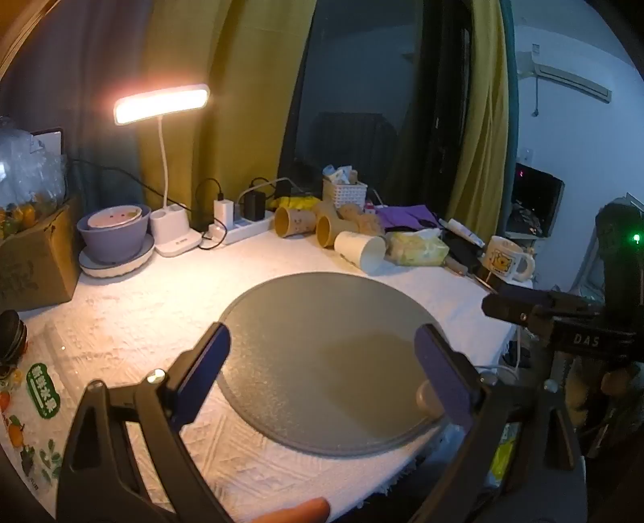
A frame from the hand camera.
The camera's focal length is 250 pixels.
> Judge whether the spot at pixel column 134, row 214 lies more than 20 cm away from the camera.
yes
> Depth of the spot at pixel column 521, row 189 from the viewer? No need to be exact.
139 cm
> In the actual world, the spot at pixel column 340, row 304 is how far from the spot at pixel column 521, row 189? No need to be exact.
195 cm
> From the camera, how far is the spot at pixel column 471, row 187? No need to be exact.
104 cm
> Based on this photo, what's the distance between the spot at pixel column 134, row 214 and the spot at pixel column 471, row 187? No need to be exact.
134 cm
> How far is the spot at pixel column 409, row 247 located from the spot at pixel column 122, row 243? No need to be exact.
56 cm
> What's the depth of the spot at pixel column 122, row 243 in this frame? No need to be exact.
33 cm
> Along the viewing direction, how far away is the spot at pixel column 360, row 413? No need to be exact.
21 cm
